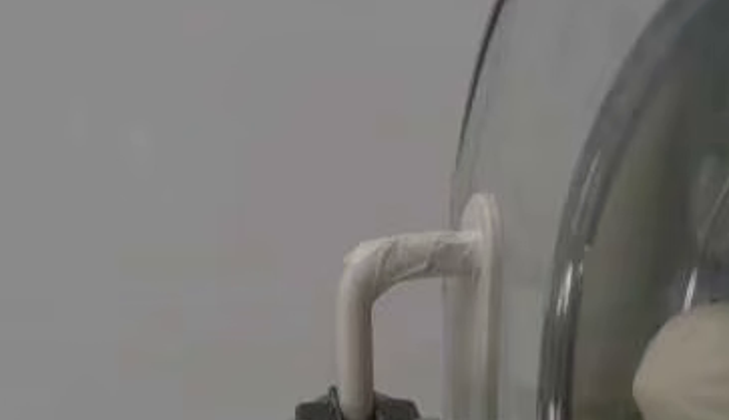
range to the spot at pixel column 37, row 65 - 53.3 centimeters
point-to-point distance the spot at pixel column 117, row 143–the spot at pixel column 205, row 159 - 7.4 centimeters
the spot at pixel column 73, row 296 ↔ the spot at pixel column 55, row 183 distance - 9.3 centimeters
the spot at pixel column 73, row 296 depth estimate - 51.4 centimeters
the spot at pixel column 37, row 65 to the spot at pixel column 5, row 354 straight line - 23.8 centimeters
viewer distance to the spot at pixel column 55, row 183 - 52.3 centimeters
the spot at pixel column 117, row 143 z distance from camera - 53.4 centimeters
